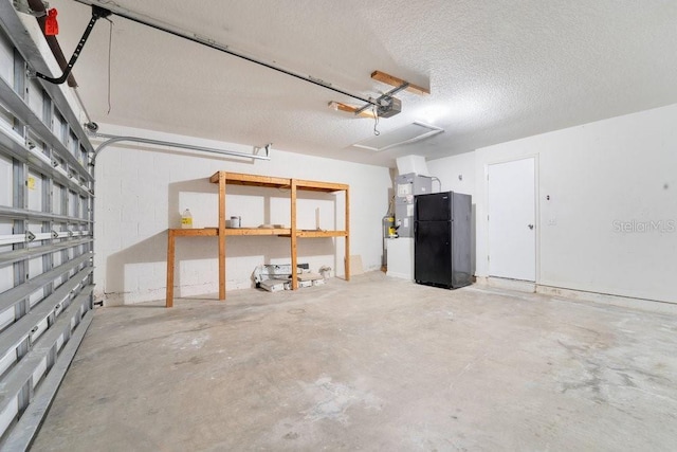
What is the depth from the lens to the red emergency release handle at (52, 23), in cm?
140.4
